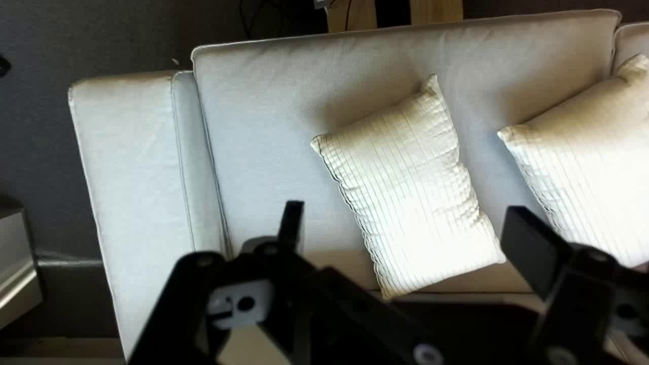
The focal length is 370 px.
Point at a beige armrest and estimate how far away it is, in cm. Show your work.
Pixel: (137, 167)
Opposite edges: (95, 221), (217, 195)
Apparent span = sqrt((217 - 95)^2 + (221 - 195)^2) = 125 px
Actual span ≈ 27.5 cm
Depth = focal length * actual span / apparent span = 370 * 27.5 / 125 = 81.4 cm
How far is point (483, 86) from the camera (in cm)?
78.5
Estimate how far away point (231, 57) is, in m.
0.824
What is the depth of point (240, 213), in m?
0.911
